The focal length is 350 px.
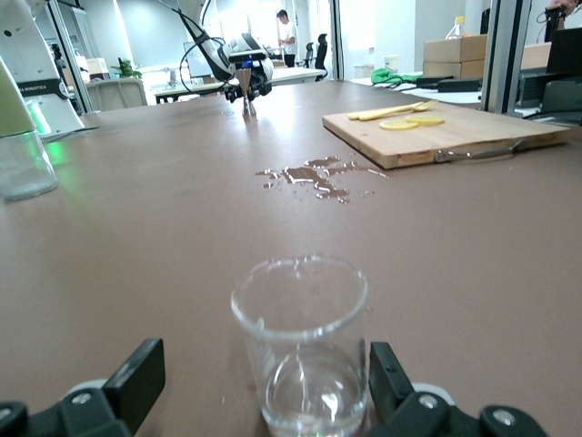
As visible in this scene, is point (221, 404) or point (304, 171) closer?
point (221, 404)

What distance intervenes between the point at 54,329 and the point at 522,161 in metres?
0.462

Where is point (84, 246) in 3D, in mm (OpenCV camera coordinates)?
(-190, 24, 318)

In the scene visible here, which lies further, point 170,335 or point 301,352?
point 170,335

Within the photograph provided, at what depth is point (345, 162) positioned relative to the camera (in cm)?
46.0

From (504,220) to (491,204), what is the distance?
0.033 m

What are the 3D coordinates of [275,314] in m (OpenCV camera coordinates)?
(-0.010, 0.054, 0.204)

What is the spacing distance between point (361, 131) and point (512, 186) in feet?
0.823

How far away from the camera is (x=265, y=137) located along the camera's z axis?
2.147 ft

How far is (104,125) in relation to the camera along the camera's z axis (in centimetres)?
111.2

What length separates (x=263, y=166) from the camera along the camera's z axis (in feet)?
1.607

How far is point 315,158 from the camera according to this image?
49.5cm

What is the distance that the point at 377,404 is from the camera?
135mm

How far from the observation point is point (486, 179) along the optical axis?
0.354 m

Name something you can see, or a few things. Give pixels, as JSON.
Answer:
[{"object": "glass", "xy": [300, 340]}]

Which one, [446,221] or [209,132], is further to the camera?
[209,132]

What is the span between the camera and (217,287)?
0.772ft

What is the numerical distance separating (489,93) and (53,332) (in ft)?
2.196
